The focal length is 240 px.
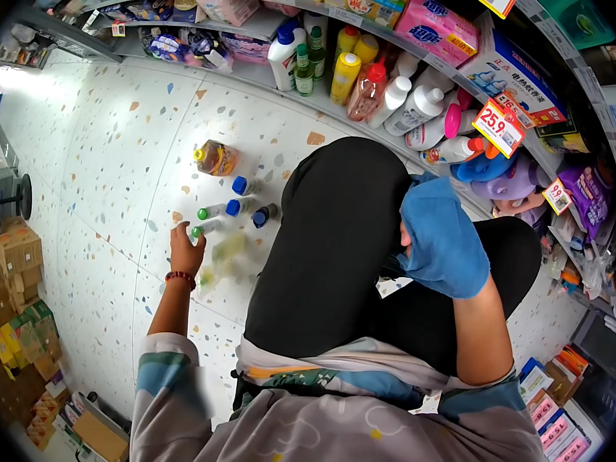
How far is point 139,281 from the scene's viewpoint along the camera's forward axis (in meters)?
0.804

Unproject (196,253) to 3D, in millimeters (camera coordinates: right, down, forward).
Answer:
(-251, 52, 493)

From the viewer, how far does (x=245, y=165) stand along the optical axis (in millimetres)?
730

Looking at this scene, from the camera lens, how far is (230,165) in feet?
2.248

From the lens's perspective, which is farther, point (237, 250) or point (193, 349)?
point (237, 250)

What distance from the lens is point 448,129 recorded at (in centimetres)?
40.4

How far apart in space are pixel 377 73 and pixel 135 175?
0.885 meters

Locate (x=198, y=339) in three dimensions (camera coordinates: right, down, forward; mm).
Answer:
(-463, 457, 846)

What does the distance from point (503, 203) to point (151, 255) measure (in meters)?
1.289

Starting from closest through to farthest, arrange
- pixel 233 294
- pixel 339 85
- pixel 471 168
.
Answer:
pixel 339 85 → pixel 471 168 → pixel 233 294

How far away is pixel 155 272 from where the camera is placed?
79.7 centimetres

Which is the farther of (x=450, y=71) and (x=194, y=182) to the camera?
(x=194, y=182)

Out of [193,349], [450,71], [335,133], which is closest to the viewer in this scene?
[450,71]

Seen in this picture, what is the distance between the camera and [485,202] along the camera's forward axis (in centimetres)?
64.1

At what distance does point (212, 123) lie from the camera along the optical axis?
70.6 cm

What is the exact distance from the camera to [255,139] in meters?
0.717

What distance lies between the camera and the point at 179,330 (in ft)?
1.139

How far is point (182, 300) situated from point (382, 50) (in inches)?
27.38

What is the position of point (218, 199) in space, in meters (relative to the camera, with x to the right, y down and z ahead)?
(-0.298, -0.105, 0.751)

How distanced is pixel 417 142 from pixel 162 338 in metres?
0.714

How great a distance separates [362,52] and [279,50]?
0.179 m

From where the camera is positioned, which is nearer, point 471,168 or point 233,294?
point 471,168

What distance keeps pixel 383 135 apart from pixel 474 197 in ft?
1.221
